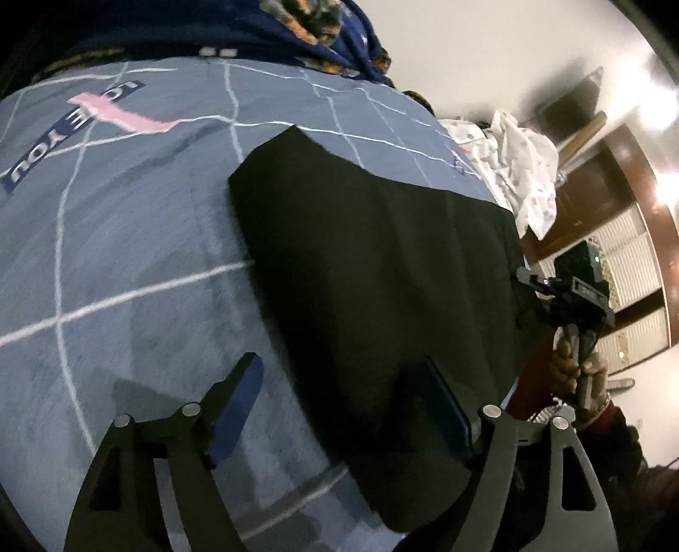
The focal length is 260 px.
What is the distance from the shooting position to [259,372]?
10.5cm

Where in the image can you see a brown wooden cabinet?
[615,191]

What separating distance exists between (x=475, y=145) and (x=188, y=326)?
1004mm

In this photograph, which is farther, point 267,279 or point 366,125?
point 366,125

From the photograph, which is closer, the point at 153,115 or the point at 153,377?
the point at 153,377

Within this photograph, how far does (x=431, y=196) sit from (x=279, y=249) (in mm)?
129

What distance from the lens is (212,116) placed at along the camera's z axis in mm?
156

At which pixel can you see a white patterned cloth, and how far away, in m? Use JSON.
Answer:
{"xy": [522, 170], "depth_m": 0.758}

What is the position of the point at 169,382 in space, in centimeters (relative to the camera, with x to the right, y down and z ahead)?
(-7.7, 4.3, 9.3)

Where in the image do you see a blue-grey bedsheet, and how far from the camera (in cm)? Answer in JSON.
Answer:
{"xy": [127, 255], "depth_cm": 9.9}

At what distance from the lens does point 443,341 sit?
5.44 inches

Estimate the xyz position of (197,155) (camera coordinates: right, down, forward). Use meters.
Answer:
(-0.096, -0.088, 0.139)

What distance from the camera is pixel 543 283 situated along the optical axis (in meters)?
0.230

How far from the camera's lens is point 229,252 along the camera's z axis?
0.134 metres

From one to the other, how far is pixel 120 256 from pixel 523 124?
1.585 meters

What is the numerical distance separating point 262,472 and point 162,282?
0.345 ft

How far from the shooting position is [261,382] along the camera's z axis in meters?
0.104

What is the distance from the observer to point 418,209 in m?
0.173

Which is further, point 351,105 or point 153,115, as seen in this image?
point 351,105

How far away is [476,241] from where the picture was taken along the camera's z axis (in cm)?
19.7
